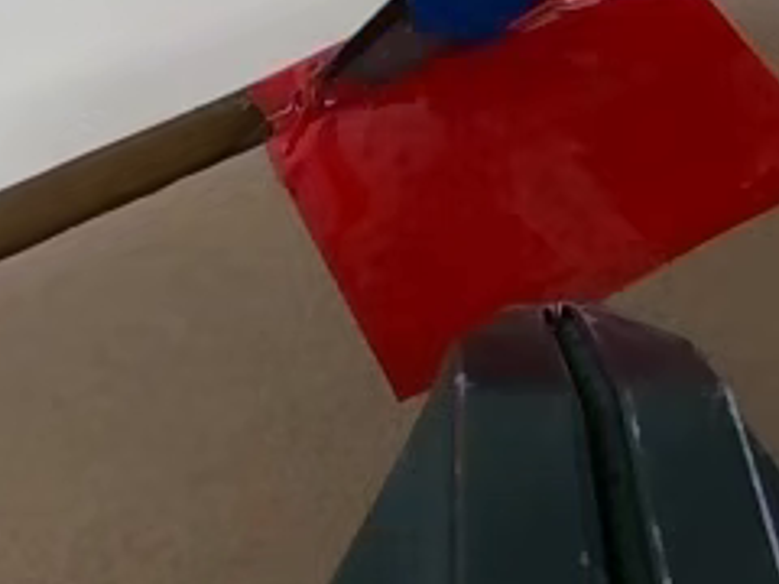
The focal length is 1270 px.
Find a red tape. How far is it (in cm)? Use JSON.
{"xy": [550, 160], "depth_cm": 12.0}
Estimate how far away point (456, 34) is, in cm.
12.7
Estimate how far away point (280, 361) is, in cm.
10.9
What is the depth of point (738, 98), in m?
0.122
